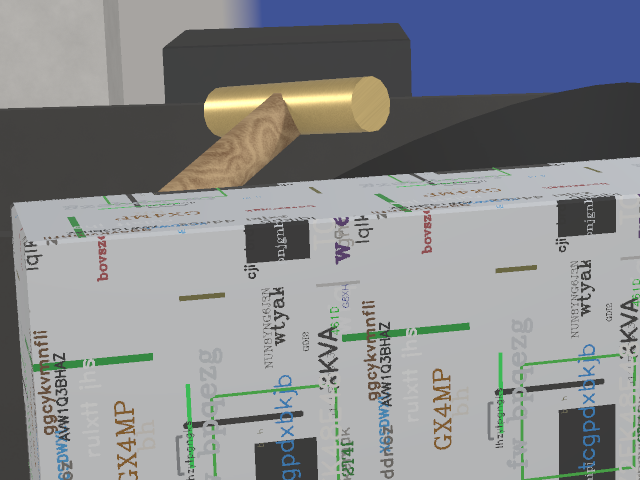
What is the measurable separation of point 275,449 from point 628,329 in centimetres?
8.8

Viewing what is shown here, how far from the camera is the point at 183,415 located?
356 mm

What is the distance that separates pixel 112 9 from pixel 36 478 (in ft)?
8.904

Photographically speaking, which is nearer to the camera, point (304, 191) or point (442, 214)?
point (442, 214)

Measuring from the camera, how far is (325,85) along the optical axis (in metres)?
0.786

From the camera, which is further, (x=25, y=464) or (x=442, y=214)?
(x=25, y=464)

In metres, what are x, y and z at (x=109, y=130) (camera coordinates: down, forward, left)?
(-0.064, 0.934, 0.122)

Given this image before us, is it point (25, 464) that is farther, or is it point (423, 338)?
point (25, 464)

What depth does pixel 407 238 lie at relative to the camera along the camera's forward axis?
36.1 centimetres

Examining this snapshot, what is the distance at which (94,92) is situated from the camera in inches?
115.33

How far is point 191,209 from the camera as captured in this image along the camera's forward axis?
1.224 ft

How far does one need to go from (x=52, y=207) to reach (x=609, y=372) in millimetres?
137

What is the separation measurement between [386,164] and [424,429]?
0.265 metres

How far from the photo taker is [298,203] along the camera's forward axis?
37.6 cm

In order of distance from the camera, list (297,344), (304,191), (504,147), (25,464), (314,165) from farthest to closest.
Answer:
(314,165) > (504,147) > (25,464) > (304,191) > (297,344)

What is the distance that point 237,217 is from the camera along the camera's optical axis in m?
0.361

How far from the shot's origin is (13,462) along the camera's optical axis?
565mm

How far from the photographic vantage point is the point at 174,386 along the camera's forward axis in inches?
13.93

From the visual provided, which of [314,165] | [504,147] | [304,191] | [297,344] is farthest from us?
[314,165]

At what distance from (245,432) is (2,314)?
21.6cm

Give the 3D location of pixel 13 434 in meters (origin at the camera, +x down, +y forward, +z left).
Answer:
(0.068, 0.563, 0.107)

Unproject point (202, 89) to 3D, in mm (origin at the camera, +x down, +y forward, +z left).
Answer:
(-352, 3773, 275)

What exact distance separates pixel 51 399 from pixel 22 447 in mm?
224
